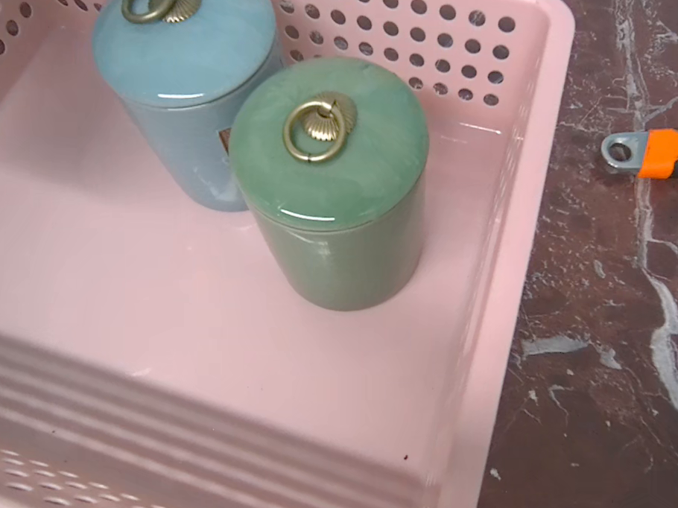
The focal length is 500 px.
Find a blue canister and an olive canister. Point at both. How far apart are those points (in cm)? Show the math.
Blue canister: at (185, 31), depth: about 21.0 cm
Olive canister: at (329, 131), depth: about 18.8 cm
Difference across the image: about 7.8 cm
Depth difference = 21.0 - 18.8 = 2.2 cm
Distance = sqrt(difference across the image^2 + depth difference^2) = sqrt(7.8^2 + 2.2^2) = 8.1 cm
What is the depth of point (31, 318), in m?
0.264
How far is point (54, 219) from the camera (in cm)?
28.5
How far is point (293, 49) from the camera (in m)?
0.298
